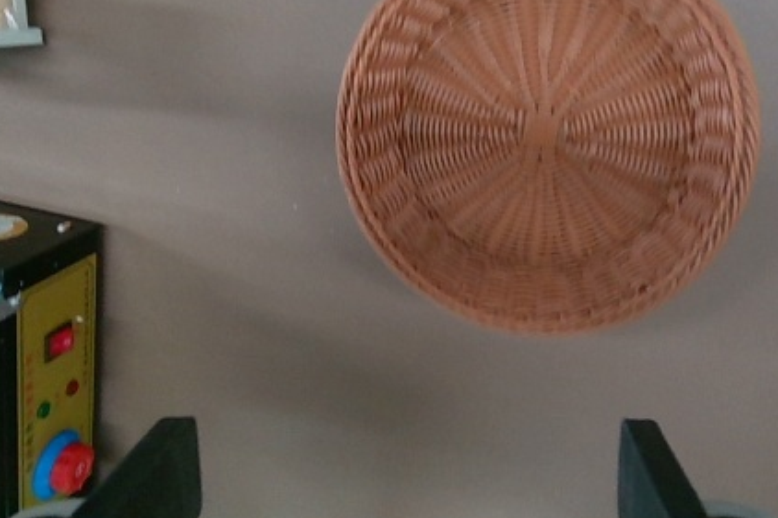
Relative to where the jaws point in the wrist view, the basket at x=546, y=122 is 48 millimeters up.
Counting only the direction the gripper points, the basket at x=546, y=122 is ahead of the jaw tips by 390 millimeters.
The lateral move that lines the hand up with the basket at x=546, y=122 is 74 millimeters right.
